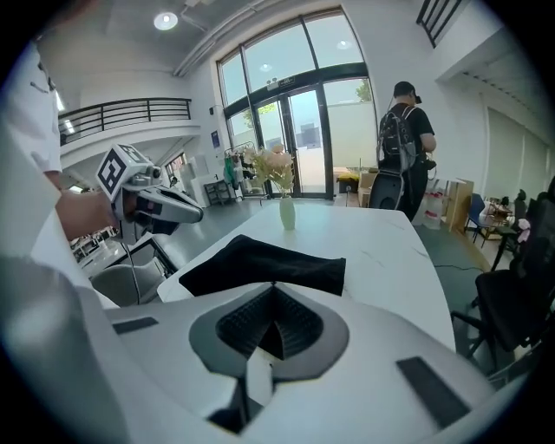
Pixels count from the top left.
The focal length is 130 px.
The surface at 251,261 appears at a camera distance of twenty-nine centimetres.
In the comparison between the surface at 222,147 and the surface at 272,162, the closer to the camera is the surface at 272,162.
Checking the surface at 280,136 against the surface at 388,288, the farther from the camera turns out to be the surface at 280,136.
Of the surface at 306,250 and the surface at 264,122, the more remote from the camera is the surface at 264,122.
